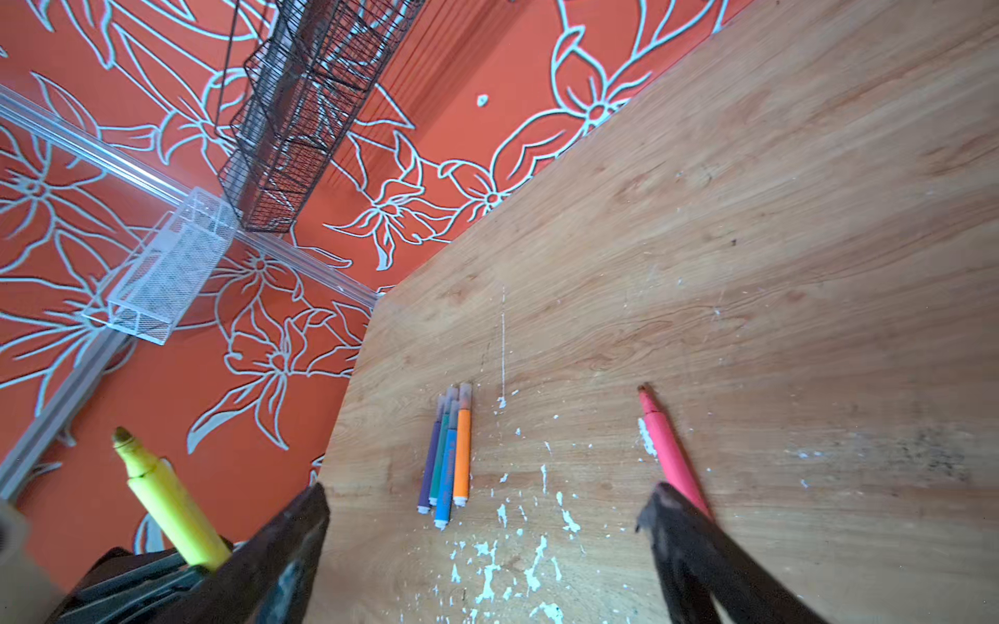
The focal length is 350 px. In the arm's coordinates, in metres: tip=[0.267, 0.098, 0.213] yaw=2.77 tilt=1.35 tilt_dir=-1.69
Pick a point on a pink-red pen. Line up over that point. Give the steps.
Pink-red pen: at (670, 454)
Going straight down, the gripper lands at: (757, 579)
Offset right in the picture ~ -0.017 m
Offset up in the picture ~ 0.065 m
Picture right, in the arm's axes = (cos(yaw), sin(yaw)) = (cos(2.77), sin(2.77)) = (-0.932, 0.363)
Picture up, in the arm's axes = (-sin(yaw), cos(yaw)) = (-0.363, -0.932)
Move = offset right * picture right + offset up * picture up = -0.017 * (-0.932, 0.363) + 0.065 * (-0.363, -0.932) = (-0.008, -0.067) m
New position = tip + move = (0.267, 0.098) + (-0.008, -0.067) = (0.259, 0.031) m
Distance to move = sqrt((-0.008)**2 + (-0.067)**2) = 0.067 m
Lined up to begin with (within 0.02 m)? 0.067 >= 0.02, so no
